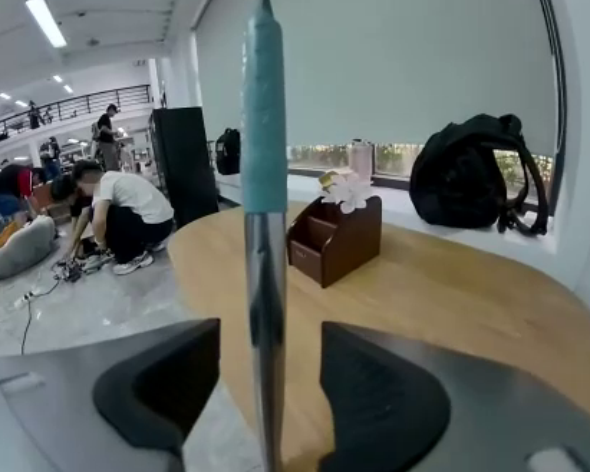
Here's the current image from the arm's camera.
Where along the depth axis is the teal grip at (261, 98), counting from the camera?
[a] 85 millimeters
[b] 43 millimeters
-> [a] 85 millimeters
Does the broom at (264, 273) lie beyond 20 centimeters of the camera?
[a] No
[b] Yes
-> [a] No
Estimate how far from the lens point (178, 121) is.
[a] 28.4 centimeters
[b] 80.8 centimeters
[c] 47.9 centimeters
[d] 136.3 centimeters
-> [d] 136.3 centimeters
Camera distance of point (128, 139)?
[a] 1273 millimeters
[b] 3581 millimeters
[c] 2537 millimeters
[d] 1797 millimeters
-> [b] 3581 millimeters
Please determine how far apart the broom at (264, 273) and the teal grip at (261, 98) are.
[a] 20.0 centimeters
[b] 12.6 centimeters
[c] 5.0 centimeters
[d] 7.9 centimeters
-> [d] 7.9 centimeters
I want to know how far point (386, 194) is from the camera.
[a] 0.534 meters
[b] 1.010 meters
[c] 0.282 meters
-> [b] 1.010 meters
